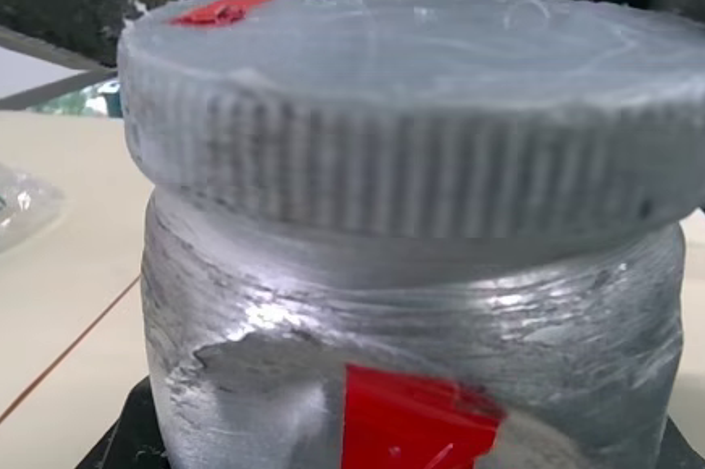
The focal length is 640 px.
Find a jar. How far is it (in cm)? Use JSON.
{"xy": [414, 460], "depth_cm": 5.4}
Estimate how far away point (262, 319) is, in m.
0.05
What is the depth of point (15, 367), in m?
0.28
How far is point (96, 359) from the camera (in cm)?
29.0
